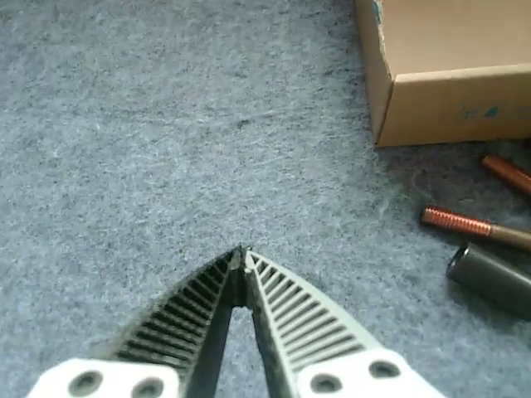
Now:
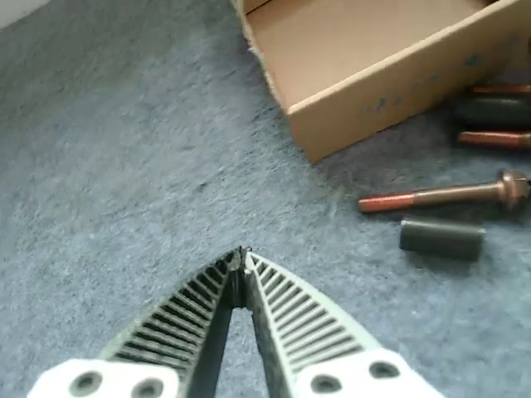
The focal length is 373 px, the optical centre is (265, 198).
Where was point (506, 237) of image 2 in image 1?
out of view
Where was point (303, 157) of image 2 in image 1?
[366, 136]
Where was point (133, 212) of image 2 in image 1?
[153, 120]
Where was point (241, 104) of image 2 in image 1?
[317, 51]
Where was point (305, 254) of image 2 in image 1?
[337, 240]
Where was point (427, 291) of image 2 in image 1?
[459, 332]
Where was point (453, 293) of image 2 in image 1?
[485, 343]
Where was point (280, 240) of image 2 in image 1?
[313, 214]
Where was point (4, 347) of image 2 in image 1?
out of view
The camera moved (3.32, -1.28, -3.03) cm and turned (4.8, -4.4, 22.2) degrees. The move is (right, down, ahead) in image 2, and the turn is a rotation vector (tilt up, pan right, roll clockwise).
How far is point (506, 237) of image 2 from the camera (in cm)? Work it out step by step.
Same point in image 1: out of view, so can't triangulate
Depth by eye ≈ 17.2 cm
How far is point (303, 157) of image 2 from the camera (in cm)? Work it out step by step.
Same point in image 1: (366, 136)
Lens distortion: small
With the camera's turn undone = (366, 136) rotated by (-4.8, 4.4, -22.2) degrees = (370, 127)
Shift in x = 370 - 303 = 67 px
Pixels from centre = 370 - 265 = 105 px
Depth = (focal length · move right - pixels from centre · move ahead) / shift = (373 · 3.32 - 105 · (-3.03)) / 67 = (1238.36 - (-318.15)) / 67 = 1556.51 / 67 = 23.2 cm
